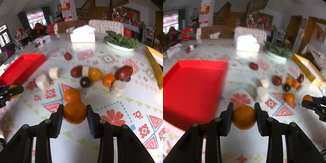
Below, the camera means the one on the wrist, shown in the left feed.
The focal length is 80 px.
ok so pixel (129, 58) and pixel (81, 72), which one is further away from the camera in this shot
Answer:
pixel (129, 58)
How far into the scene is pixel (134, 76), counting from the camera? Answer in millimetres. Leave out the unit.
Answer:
199
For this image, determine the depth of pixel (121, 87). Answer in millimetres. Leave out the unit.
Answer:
141
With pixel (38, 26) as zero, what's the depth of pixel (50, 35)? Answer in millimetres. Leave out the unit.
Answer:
-1648
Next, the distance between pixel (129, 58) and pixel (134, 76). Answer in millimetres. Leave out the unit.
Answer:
110
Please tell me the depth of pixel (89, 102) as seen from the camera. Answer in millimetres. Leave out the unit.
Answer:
159
